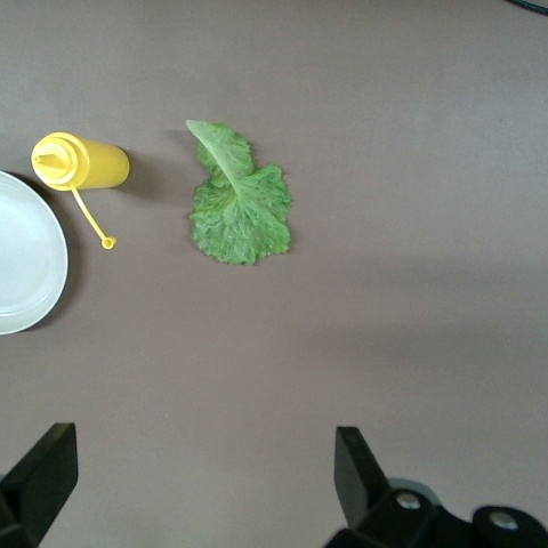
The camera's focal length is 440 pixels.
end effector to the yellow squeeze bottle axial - 0.222 meters
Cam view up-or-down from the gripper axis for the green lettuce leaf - Up
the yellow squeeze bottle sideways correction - Left 0.118 meters
